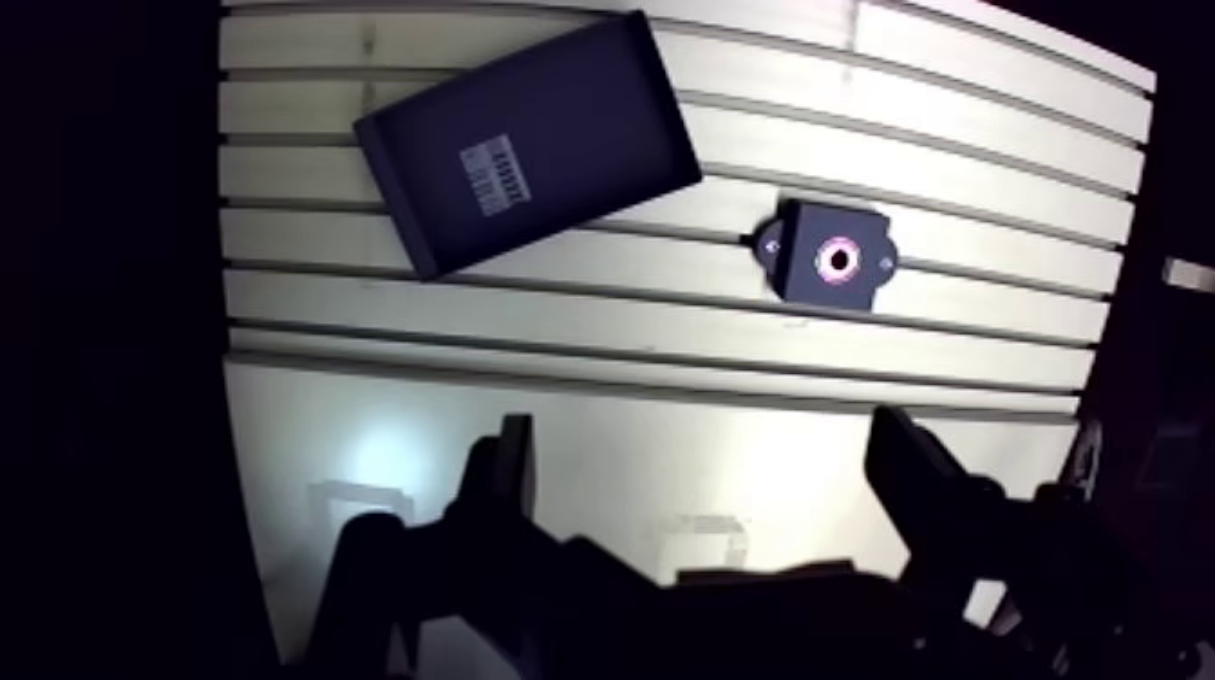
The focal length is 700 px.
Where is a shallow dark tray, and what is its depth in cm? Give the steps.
Position in the image: (525, 165)
Edges: (384, 198), (674, 92)
Apparent size = √((674 - 384)² + (198 - 92)²) = 309 px
True size ≈ 21.0 cm
Depth = focal length × true size / apparent size = 700 × 21.0 / 309 = 47.6 cm
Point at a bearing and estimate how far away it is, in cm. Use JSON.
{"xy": [836, 257], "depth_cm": 48.7}
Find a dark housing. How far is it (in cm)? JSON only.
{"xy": [798, 272], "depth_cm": 48.6}
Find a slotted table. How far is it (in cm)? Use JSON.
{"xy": [543, 369], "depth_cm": 54.0}
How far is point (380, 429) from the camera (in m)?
0.542
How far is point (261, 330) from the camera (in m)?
0.524
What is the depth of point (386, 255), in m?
0.503
